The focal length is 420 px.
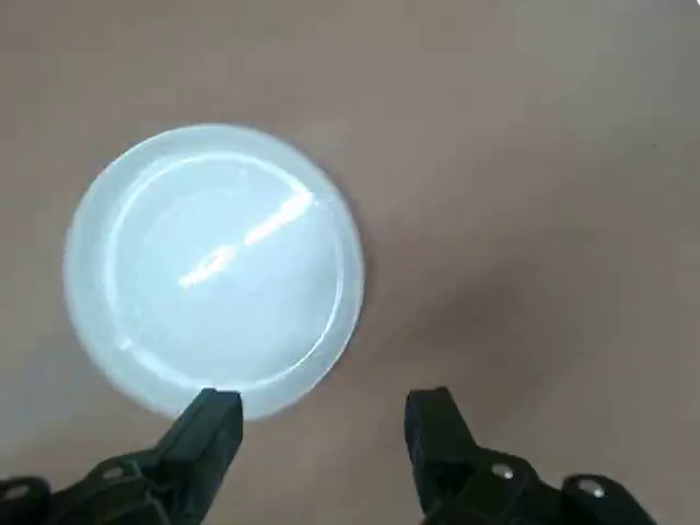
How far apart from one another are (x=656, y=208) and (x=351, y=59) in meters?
0.216

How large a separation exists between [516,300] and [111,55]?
307mm

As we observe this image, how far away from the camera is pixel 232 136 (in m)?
0.261

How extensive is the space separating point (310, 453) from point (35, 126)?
0.284 meters

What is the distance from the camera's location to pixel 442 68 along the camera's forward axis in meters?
0.265

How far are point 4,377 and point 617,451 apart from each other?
0.421 m

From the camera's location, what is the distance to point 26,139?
0.277 meters

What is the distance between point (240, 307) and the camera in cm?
27.9

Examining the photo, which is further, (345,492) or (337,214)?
(345,492)

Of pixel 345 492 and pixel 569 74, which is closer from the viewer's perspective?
pixel 569 74

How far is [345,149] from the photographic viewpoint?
0.889 feet

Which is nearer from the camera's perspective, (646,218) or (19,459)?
(646,218)

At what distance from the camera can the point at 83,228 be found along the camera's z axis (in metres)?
0.271

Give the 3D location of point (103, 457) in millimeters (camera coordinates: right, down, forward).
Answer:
(-174, 133, 292)

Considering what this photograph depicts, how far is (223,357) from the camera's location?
28.2 centimetres

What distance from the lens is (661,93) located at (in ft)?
0.861

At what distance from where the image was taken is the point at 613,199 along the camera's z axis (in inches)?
10.55

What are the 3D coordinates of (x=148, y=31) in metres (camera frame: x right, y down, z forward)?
(-0.132, -0.152, 0.269)

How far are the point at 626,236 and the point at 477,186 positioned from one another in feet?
0.332

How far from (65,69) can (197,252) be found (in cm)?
14.6

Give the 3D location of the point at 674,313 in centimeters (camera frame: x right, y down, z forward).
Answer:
(20.9, 3.0, 27.3)
